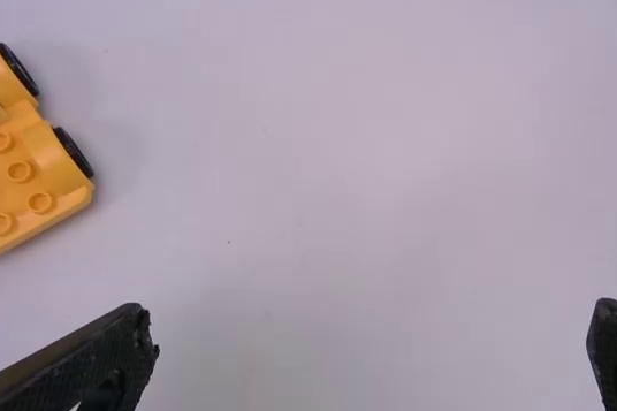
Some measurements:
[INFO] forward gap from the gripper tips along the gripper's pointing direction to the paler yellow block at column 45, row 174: 9.6 cm
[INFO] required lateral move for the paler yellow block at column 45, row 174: left
